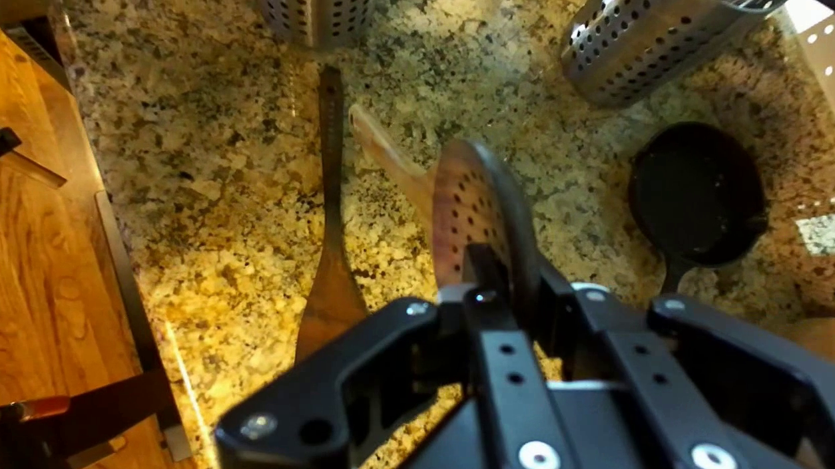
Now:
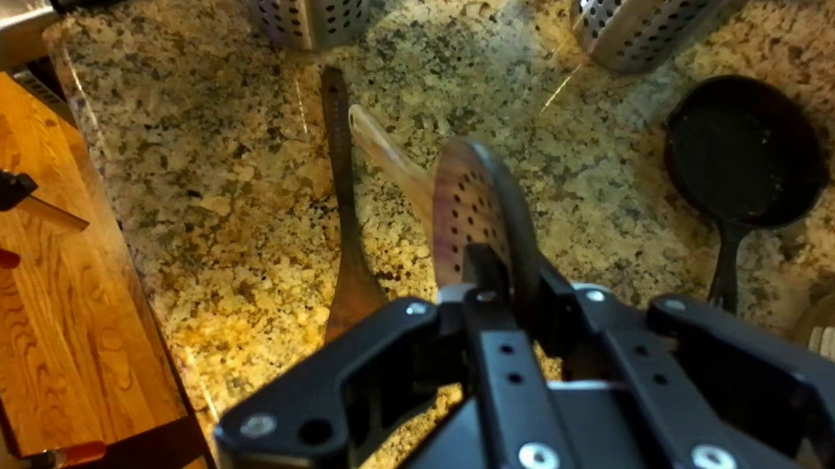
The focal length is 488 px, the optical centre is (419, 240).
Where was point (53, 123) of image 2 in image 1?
[23, 59]
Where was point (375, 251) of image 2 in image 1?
[355, 249]
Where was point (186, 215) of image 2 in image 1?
[177, 195]
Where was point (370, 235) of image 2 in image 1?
[351, 234]
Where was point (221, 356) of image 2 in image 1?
[199, 333]
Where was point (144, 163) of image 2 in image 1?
[139, 140]
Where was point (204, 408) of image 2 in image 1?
[179, 380]
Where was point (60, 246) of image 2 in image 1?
[21, 188]
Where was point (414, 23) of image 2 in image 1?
[414, 33]
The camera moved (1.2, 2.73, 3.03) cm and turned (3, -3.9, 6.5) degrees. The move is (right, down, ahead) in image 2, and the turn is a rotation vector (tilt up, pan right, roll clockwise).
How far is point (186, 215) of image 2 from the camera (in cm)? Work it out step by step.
In image 1: (177, 195)
Lens distortion: small
Without the rotation = (177, 195) rotated by (-3, 3.9, -6.5) degrees = (216, 247)
Disparity in y = 247 - 215 = 32 px
Pixels from centre = 247 - 240 = 7 px
Depth = (focal length * move down - pixels from centre * move ahead) / disparity = (488 * 2.73 - 7 * 3.03) / 32 = (1332.24 - 21.21) / 32 = 1311.03 / 32 = 41.0 cm
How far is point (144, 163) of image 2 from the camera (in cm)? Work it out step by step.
In image 1: (139, 140)
Lens distortion: small
Without the rotation = (139, 140) rotated by (-3, 3.9, -6.5) degrees = (176, 198)
Disparity in y = 198 - 163 = 35 px
Pixels from centre = 198 - 240 = -42 px
Depth = (focal length * move down - pixels from centre * move ahead) / disparity = (488 * 2.73 - (-42) * 3.03) / 35 = (1332.24 - (-127.26)) / 35 = 1459.5 / 35 = 41.7 cm
